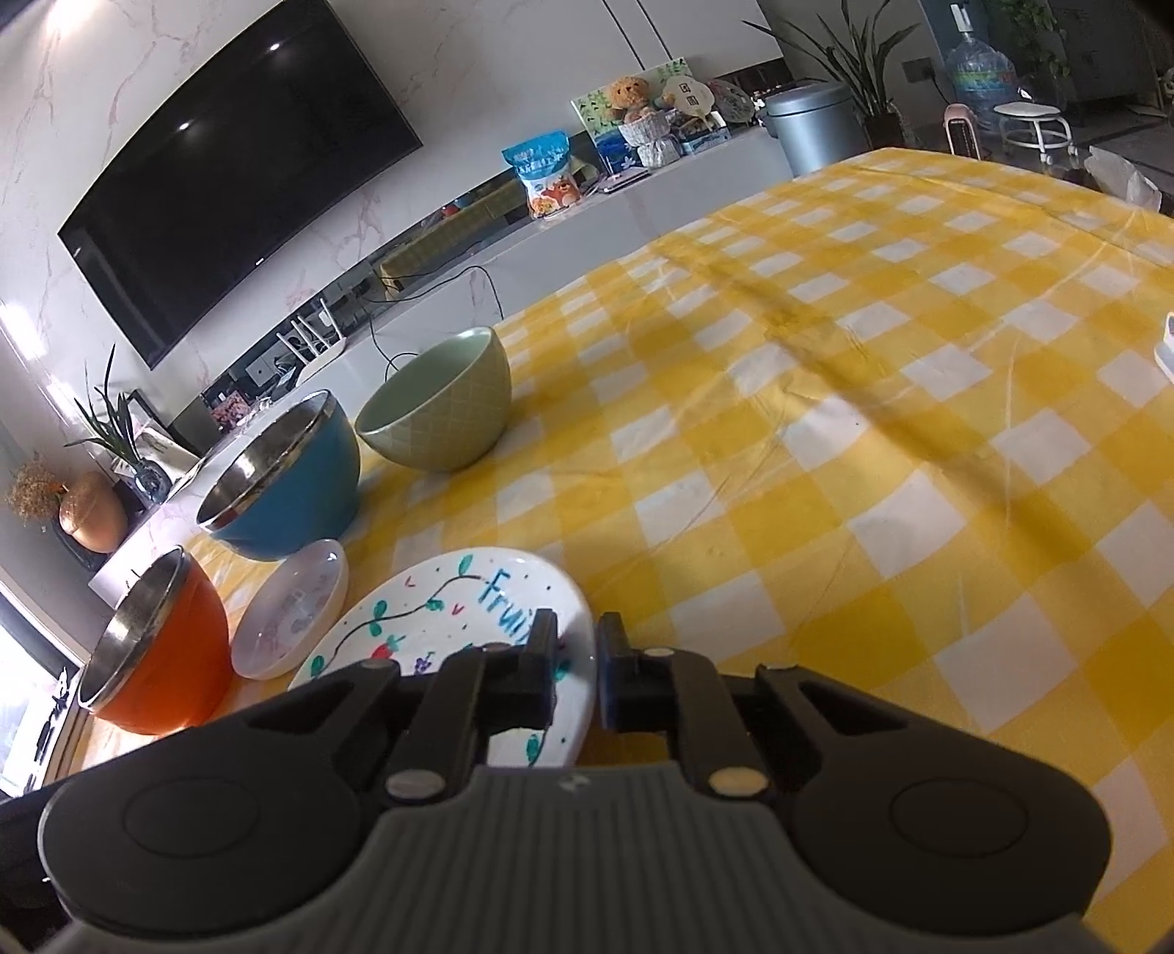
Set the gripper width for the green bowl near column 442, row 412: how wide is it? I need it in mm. About 79 millimetres
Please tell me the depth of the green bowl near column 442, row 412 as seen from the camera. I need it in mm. About 254 millimetres
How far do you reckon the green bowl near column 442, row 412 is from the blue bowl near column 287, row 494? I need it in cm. About 10.2 centimetres
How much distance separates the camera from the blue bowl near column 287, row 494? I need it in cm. About 26.9 centimetres
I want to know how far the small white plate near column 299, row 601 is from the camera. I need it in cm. About 27.4 centimetres
